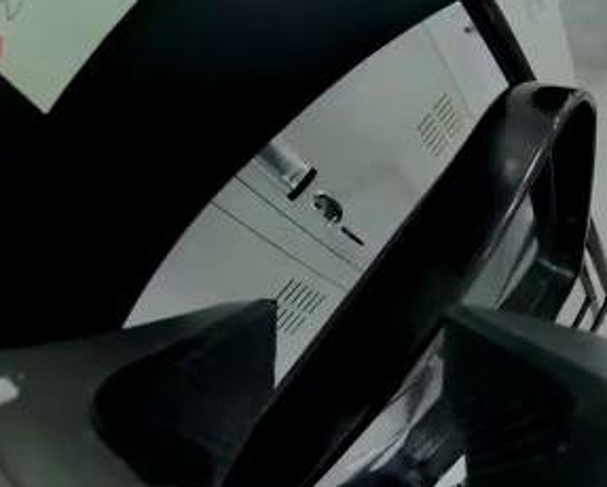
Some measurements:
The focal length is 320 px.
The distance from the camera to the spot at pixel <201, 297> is 32.9 cm.
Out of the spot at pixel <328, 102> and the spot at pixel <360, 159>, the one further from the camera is the spot at pixel <360, 159>.
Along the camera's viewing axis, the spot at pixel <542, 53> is 37.9 cm out.
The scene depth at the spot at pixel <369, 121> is 30.7 cm.
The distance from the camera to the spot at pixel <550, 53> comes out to 38.8 cm.
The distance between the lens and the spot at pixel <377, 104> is 30.2 cm.
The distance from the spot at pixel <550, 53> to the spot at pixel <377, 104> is 40.9 cm.
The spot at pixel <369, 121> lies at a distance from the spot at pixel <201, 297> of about 24.7 cm.
